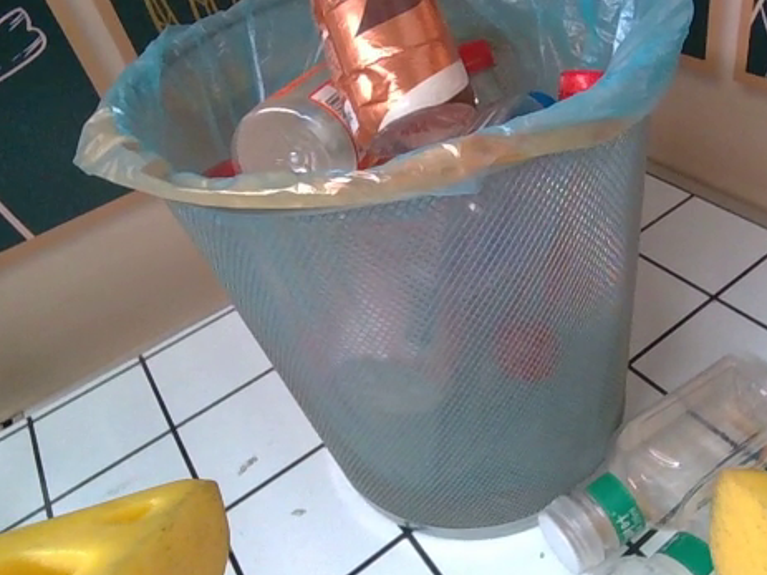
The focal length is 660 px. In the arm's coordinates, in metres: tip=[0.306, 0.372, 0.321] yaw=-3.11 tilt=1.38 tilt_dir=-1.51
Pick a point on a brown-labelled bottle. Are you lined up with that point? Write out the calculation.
Brown-labelled bottle: pixel (376, 14)
Going straight down, the gripper lands: below the picture
Error right in the picture ≈ -0.033 m
Error up in the picture ≈ 0.232 m
Picture right, in the arm's axes = (cos(yaw), sin(yaw)) = (cos(-3.11), sin(-3.11)) = (-1.000, -0.032)
Picture up, in the arm's axes = (-sin(yaw), cos(yaw)) = (0.032, -1.000)
Move = error right · picture right + error up · picture up = -0.033 · (-1.000, -0.032) + 0.232 · (0.032, -1.000) = (0.040, -0.231) m
Target = tip + move = (0.306, 0.372) + (0.040, -0.231) = (0.346, 0.141) m
Length of the move = √(0.040² + (-0.231)²) = 0.234 m
Lined up (within 0.02 m)? 0.234 ≥ 0.02, so no
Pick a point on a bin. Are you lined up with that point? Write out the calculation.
Bin: pixel (419, 314)
Going straight down, the gripper lands: below the picture
Error right in the picture ≈ -0.029 m
Error up in the picture ≈ 0.146 m
Picture right, in the arm's axes = (cos(yaw), sin(yaw)) = (cos(-3.11), sin(-3.11)) = (-1.000, -0.032)
Picture up, in the arm's axes = (-sin(yaw), cos(yaw)) = (0.032, -1.000)
Move = error right · picture right + error up · picture up = -0.029 · (-1.000, -0.032) + 0.146 · (0.032, -1.000) = (0.034, -0.145) m
Target = tip + move = (0.306, 0.372) + (0.034, -0.145) = (0.340, 0.227) m
Length of the move = √(0.034² + (-0.145)²) = 0.149 m
Lined up (within 0.02 m)? 0.149 ≥ 0.02, so no
